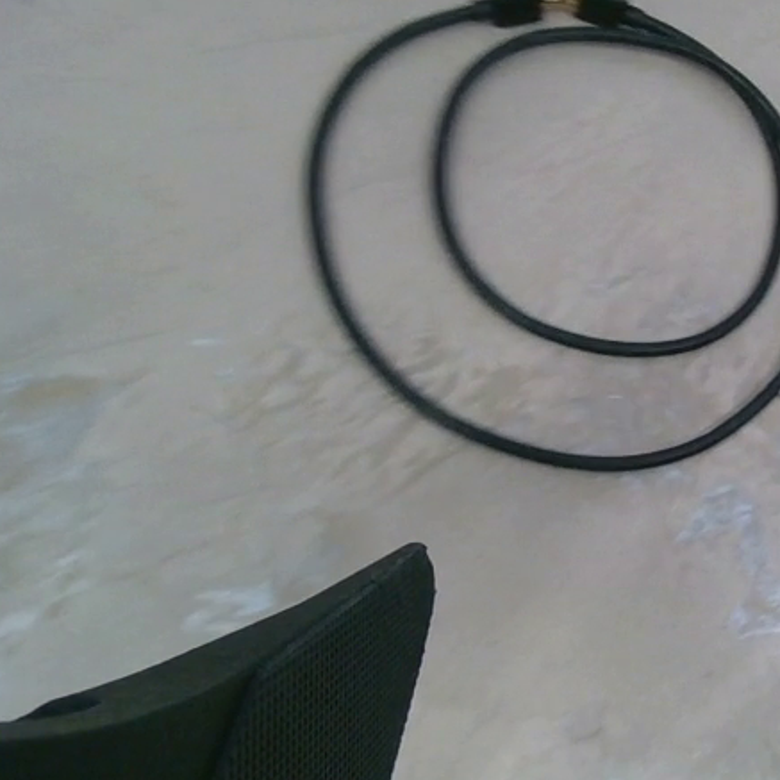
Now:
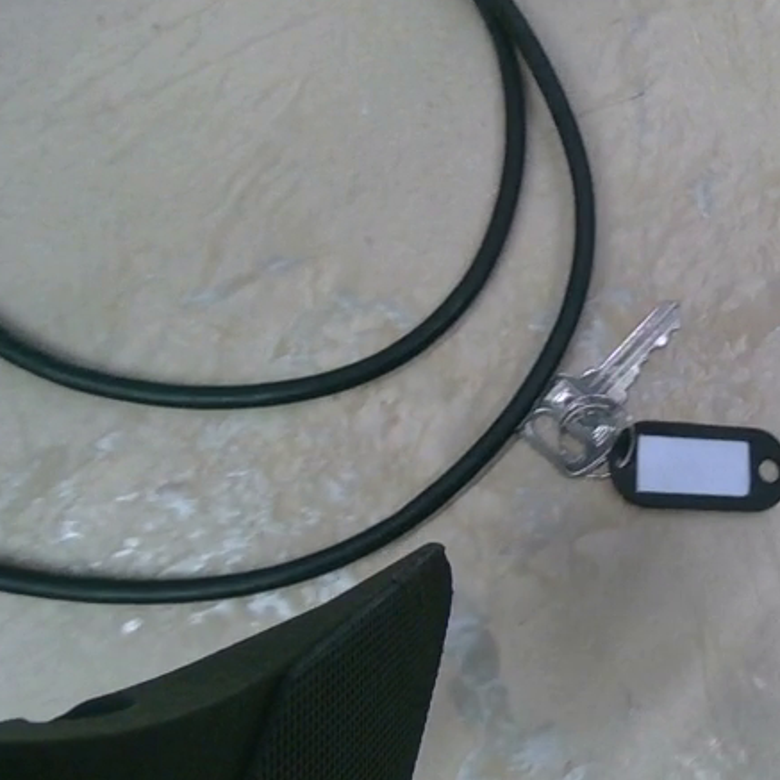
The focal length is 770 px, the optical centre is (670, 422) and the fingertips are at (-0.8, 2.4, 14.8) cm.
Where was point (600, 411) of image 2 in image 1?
out of view
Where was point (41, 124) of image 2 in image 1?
[516, 173]
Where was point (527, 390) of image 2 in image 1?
out of view
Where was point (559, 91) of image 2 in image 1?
out of view
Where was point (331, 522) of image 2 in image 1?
[666, 433]
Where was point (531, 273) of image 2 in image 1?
out of view
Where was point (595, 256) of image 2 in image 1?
out of view
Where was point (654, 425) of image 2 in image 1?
out of view
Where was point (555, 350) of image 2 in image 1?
out of view
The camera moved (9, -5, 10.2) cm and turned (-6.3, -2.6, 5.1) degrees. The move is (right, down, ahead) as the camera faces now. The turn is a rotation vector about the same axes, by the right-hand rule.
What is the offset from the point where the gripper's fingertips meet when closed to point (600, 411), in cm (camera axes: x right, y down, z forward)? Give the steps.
Same point in image 1: out of view, so can't triangulate
Estimated depth ≈ 19.4 cm
Right of the camera = (x - centre x) * depth / focal length = (600 - 670) * 19.4 / 770 = -1.8 cm
Down from the camera = (y - centre y) * depth / focal length = (411 - 422) * 19.4 / 770 = -0.3 cm
From the fingertips = (right, down, depth) - fingertips = (-1.8, -0.3, 19.4) - (-0.8, 2.4, 14.8) = (-1.0, -2.7, 4.6) cm
Between the fingers? no
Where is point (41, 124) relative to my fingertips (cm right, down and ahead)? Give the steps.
Same point in image 1: (516, 173)
Lens distortion: small
With the camera's turn undone = (516, 173) rotated by (6.3, 2.6, -5.1) degrees = (520, 92)
Disparity in x = 520 - 41 = 479 px
Pixels from centre = 520 - 670 = -150 px
Depth = (focal length * move right - pixels from centre * move ahead) / disparity = (770 * 9 - (-150) * 10.2) / 479 = (6930 - (-1530)) / 479 = 8460 / 479 = 17.7 cm
Right of the camera ≈ -14.7 cm
Down from the camera ≈ -7.0 cm
From the fingertips = (right, down, depth) - fingertips = (-14.7, -7.0, 17.7) - (-0.8, 2.4, 14.8) = (-13.9, -9.4, 2.9) cm
Between the fingers? no
